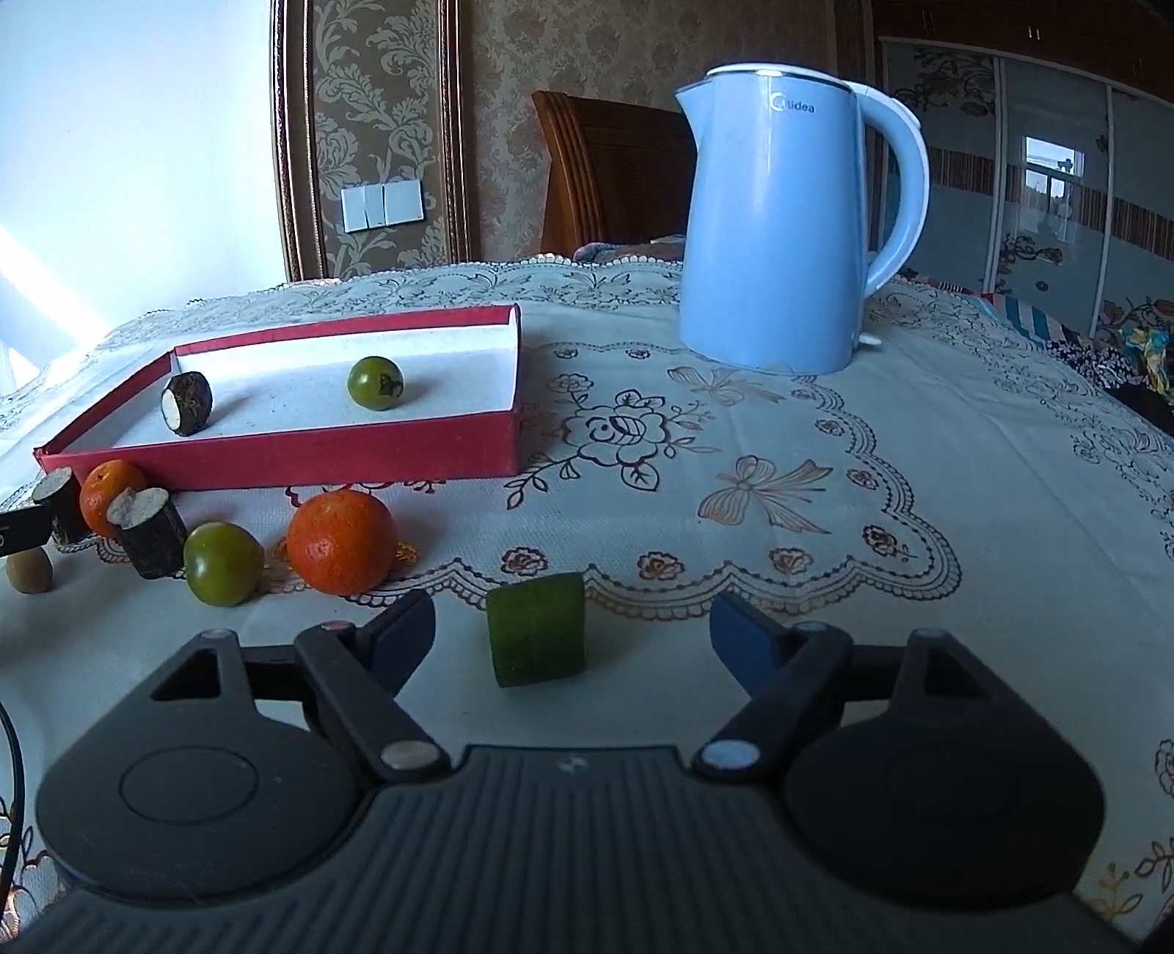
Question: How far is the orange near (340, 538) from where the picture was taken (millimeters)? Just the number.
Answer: 179

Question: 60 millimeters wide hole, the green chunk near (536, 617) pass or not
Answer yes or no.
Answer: yes

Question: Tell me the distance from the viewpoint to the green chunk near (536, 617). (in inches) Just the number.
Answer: 5.9

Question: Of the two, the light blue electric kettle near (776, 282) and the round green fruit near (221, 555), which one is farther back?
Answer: light blue electric kettle

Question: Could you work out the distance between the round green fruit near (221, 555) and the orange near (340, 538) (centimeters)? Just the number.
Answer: 5.0

